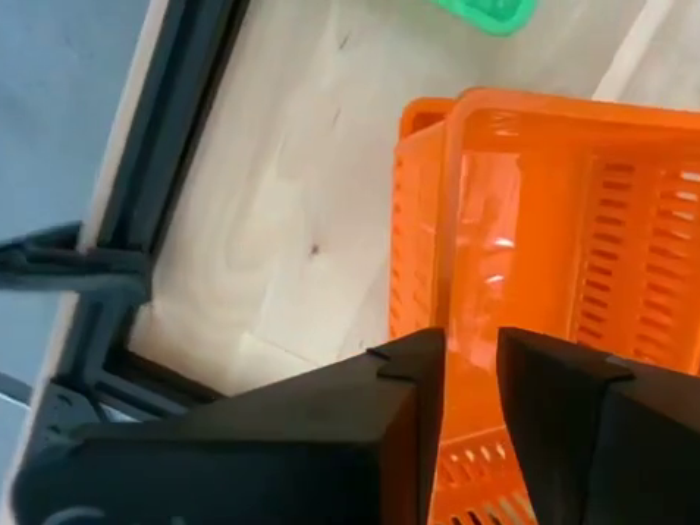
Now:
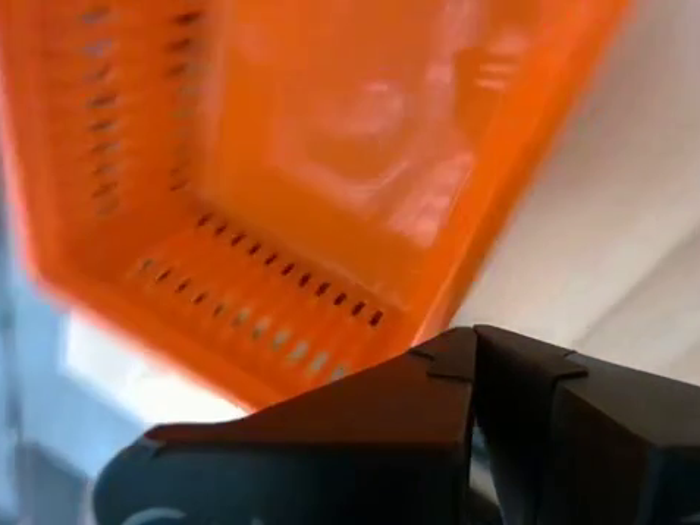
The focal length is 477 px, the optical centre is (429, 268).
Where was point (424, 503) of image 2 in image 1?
on the gripper
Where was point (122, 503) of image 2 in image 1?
on the gripper
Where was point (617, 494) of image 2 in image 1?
on the gripper
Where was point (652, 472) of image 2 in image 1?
on the gripper
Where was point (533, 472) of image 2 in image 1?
on the gripper
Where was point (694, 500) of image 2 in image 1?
on the gripper
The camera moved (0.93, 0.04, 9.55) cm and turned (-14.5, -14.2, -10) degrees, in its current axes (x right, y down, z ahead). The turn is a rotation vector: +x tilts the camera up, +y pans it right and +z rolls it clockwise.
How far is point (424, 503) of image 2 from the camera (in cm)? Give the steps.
In image 1: it moves with the camera, so can't triangulate
Depth: about 3.6 cm
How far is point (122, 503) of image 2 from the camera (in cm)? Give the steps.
In image 1: it moves with the camera, so can't triangulate
Depth: about 3.6 cm
